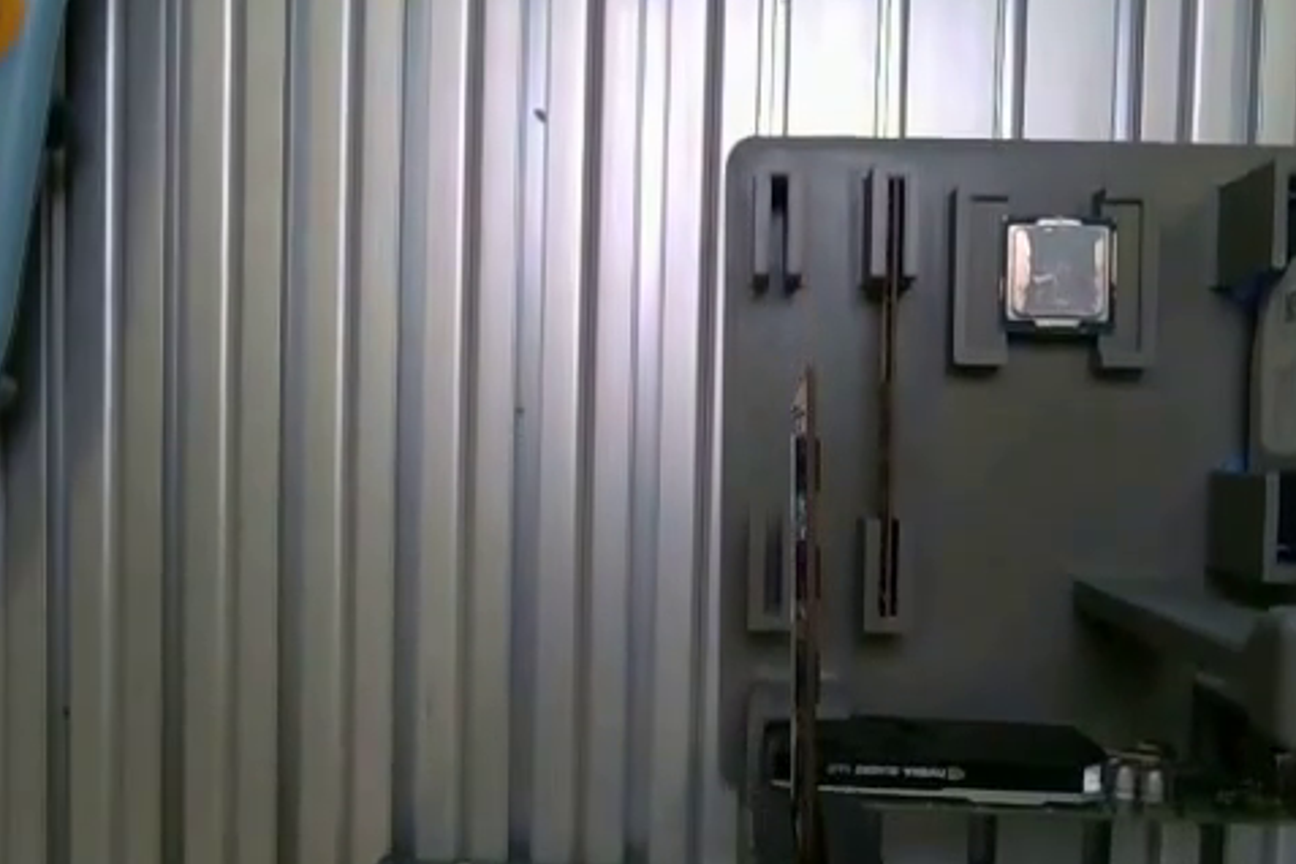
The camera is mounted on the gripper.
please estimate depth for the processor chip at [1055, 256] Seen from the camera, the processor chip at [1055, 256] lies at a depth of 336 mm.
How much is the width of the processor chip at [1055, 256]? For the processor chip at [1055, 256], the width is 34 mm.
